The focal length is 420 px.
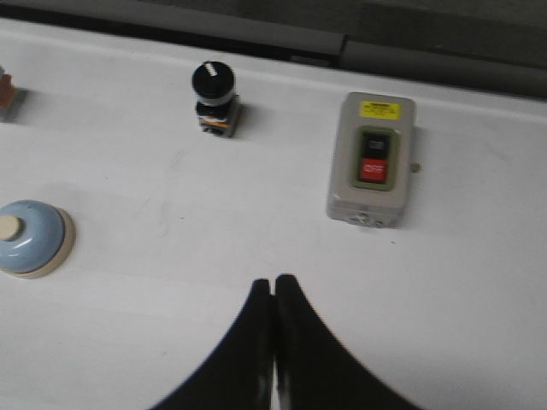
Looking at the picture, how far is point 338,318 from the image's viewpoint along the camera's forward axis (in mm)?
335

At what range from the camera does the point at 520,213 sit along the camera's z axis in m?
0.36

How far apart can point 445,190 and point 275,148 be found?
0.508 feet

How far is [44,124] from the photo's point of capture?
0.40 metres

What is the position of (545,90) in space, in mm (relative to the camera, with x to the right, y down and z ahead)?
(258, -98, 398)

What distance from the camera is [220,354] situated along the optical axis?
7.6 centimetres

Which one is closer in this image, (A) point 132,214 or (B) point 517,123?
(A) point 132,214

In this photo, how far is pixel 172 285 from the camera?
0.34 meters

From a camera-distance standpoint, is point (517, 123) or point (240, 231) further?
point (517, 123)

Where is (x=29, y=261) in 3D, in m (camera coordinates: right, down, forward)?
(-0.185, 0.051, 0.326)

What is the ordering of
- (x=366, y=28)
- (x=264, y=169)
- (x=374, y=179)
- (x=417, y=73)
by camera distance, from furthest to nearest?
1. (x=417, y=73)
2. (x=264, y=169)
3. (x=366, y=28)
4. (x=374, y=179)

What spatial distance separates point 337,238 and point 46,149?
27.3 centimetres

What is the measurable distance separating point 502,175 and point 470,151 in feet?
0.11

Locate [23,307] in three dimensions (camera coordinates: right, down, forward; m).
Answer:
(-0.196, 0.089, 0.337)

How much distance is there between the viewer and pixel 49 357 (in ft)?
1.06

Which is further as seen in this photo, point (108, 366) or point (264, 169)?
point (264, 169)

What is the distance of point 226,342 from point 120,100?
0.37m

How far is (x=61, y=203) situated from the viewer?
0.37 metres

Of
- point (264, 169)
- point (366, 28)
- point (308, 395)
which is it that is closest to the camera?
point (308, 395)

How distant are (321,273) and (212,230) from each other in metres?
0.10

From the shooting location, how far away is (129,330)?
0.33m

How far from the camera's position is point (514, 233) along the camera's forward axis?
35.8 cm

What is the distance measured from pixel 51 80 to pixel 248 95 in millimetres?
191
